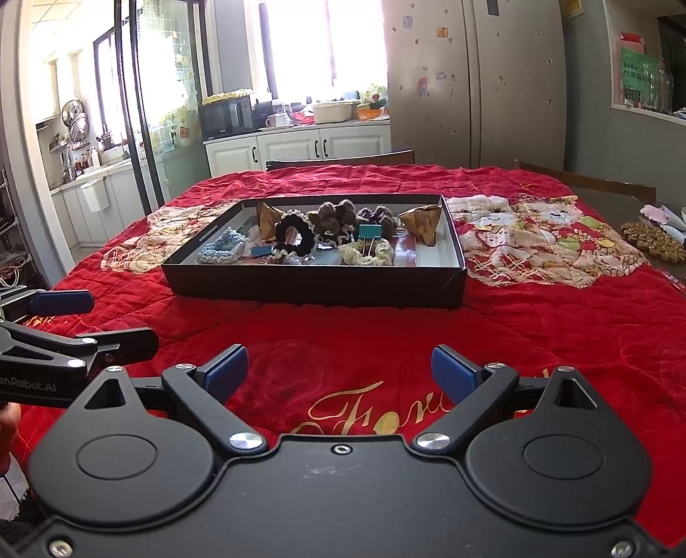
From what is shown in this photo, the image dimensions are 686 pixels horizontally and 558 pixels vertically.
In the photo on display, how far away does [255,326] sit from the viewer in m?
0.282

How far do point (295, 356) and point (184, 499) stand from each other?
20.8 centimetres

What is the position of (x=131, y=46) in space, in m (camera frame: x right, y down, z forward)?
(-1.304, -1.389, 1.279)

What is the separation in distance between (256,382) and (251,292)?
4.44 inches

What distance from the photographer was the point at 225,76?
2.131 meters

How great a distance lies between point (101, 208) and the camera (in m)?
2.314

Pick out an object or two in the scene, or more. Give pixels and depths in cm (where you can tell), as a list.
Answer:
- shallow black box (317,286): 29.2 cm
- cream scrunchie (368,253)
- light blue scrunchie (223,249): 40.5 cm
- black-and-white scrunchie (293,238)
- brown beaded mat (654,243)

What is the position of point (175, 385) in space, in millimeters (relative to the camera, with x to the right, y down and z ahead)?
(-43, 30, 71)

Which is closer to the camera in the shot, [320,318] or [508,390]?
[508,390]

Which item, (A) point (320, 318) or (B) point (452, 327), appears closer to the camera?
(B) point (452, 327)

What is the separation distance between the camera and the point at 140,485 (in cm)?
3.7

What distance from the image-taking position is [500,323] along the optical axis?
0.250m

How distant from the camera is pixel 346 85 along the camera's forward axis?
6.819 ft

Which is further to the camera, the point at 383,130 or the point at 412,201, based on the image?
the point at 383,130

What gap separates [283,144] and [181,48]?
4.073 ft

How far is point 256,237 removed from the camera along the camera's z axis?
444 mm

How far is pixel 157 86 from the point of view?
1.689 m

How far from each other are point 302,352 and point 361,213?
0.715ft
